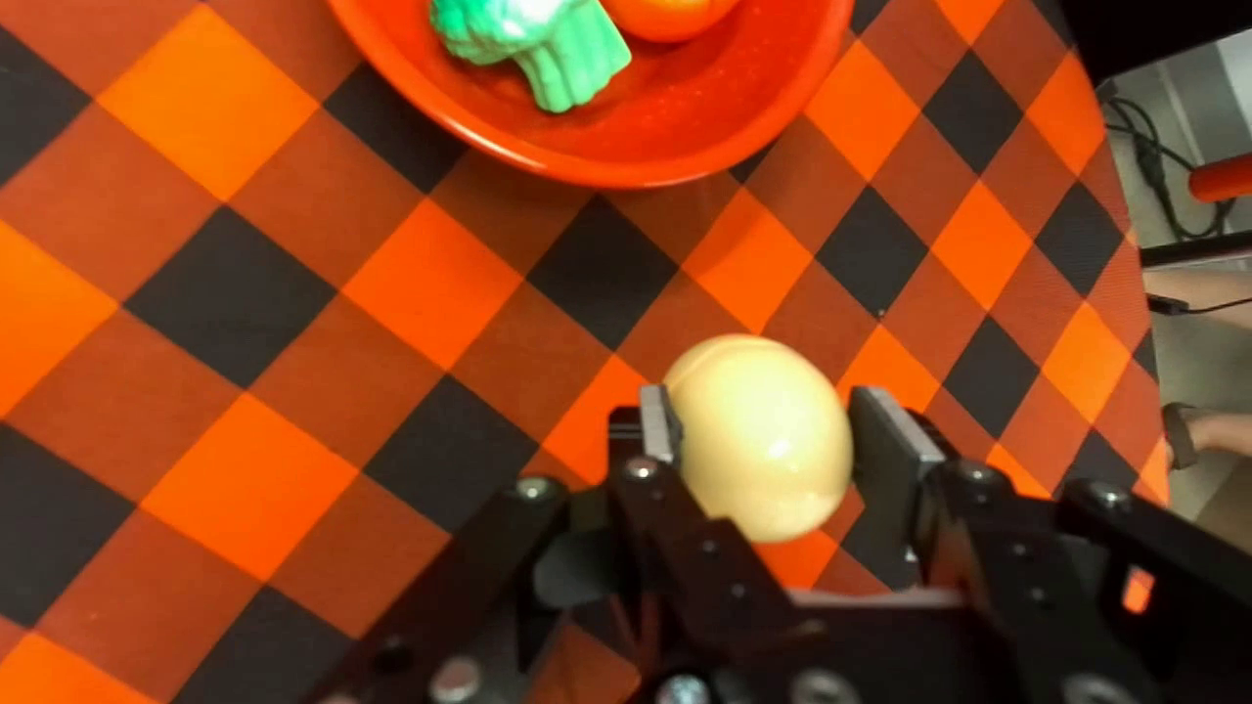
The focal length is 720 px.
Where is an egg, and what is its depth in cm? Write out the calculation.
Pixel: (763, 449)
Edge pixels: (743, 335), (783, 541)
Span in pixels = √((783 - 743)² + (541 - 335)²) = 210 px
Physical span ≈ 4.7 cm
Depth = focal length · physical span / span in pixels = 720 · 4.7 / 210 = 16.1 cm
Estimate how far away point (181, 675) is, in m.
0.20
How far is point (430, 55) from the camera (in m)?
0.21
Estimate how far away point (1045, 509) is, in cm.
12.3
